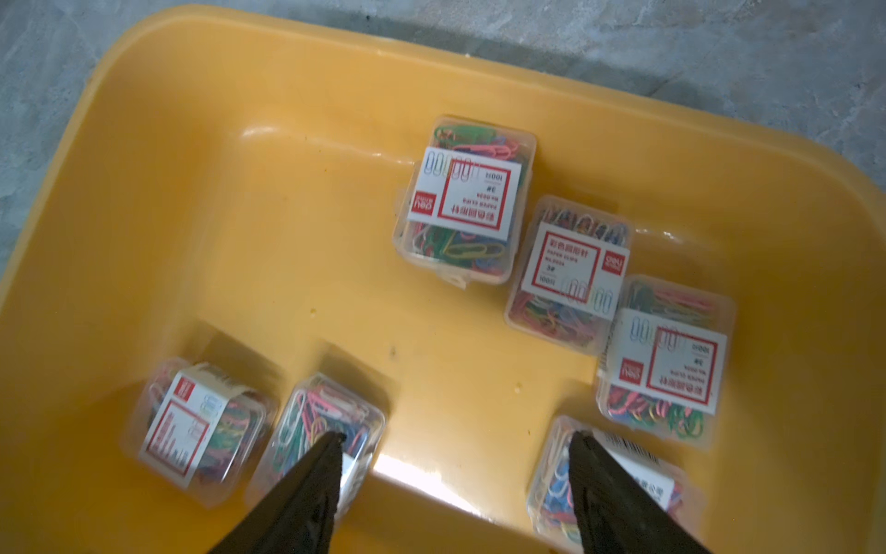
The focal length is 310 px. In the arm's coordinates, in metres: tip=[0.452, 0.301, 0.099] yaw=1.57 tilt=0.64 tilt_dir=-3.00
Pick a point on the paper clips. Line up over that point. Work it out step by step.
Paper clips: pixel (463, 200)
Spot straight below the gripper: (467, 395)
Offset right in the picture ≈ 0.001 m
Offset up in the picture ≈ 0.091 m
Picture right, in the arm's axes = (cos(yaw), sin(yaw)) = (cos(1.57), sin(1.57)) = (0.001, 1.000)
Picture up, in the arm's axes = (-sin(yaw), cos(yaw)) = (-1.000, 0.001)
Move = offset right × picture right + offset up × picture up = 0.001 × (0.001, 1.000) + 0.091 × (-1.000, 0.001) = (-0.091, 0.001) m
Target = tip + move = (0.452, 0.301) + (-0.091, 0.001) = (0.361, 0.302) m
Length of the move = √((-0.091)² + 0.001²) = 0.091 m
Lined up already (within 0.02 m)? 0.091 ≥ 0.02, so no
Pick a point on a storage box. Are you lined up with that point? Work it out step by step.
Storage box: pixel (230, 231)
Spot straight below the gripper: (467, 395)
Offset right in the picture ≈ -0.155 m
Offset up in the picture ≈ 0.094 m
Picture right, in the arm's axes = (cos(yaw), sin(yaw)) = (cos(1.57), sin(1.57)) = (0.001, 1.000)
Picture up, in the arm's axes = (-sin(yaw), cos(yaw)) = (-1.000, 0.001)
Move = offset right × picture right + offset up × picture up = -0.155 × (0.001, 1.000) + 0.094 × (-1.000, 0.001) = (-0.094, -0.155) m
Target = tip + move = (0.452, 0.301) + (-0.094, -0.155) = (0.358, 0.146) m
Length of the move = √((-0.094)² + (-0.155)²) = 0.181 m
Lined up (within 0.02 m)? 0.181 ≥ 0.02, so no
